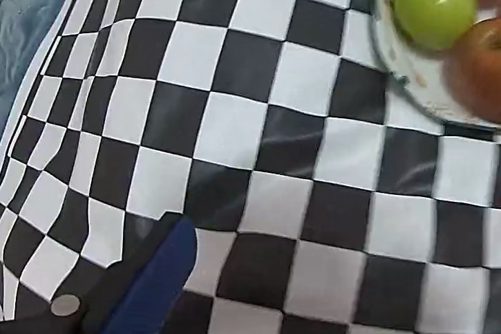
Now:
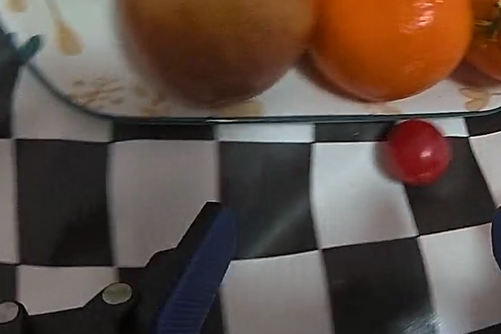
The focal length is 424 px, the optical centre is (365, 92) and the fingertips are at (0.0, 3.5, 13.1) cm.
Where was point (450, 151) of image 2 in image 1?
out of view
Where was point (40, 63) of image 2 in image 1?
[410, 90]
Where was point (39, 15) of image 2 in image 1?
[403, 65]
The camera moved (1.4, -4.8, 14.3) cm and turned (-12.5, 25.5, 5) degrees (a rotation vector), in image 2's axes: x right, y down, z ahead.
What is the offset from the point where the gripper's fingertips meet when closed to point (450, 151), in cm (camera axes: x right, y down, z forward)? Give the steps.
In image 1: out of view, so can't triangulate
Depth by eye ≈ 19.1 cm
Right of the camera = (x - centre x) × depth / focal length = (450 - 365) × 19.1 / 424 = 3.8 cm
Down from the camera = (y - centre y) × depth / focal length = (151 - 92) × 19.1 / 424 = 2.7 cm
Offset = (right, down, depth) - fingertips = (3.8, 2.7, 19.1) - (0.0, 3.5, 13.1) = (3.8, -0.8, 6.0) cm
Between the fingers? no
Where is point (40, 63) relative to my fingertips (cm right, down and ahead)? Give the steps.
In image 1: (410, 90)
Lens distortion: too large to triangulate
Depth by eye ≈ 11.1 cm
Right of the camera ≈ -10.9 cm
Down from the camera ≈ -1.0 cm
Offset = (right, down, depth) - fingertips = (-10.9, -1.0, 11.1) - (0.0, 3.5, 13.1) = (-10.9, -4.5, -2.0) cm
Between the fingers? no
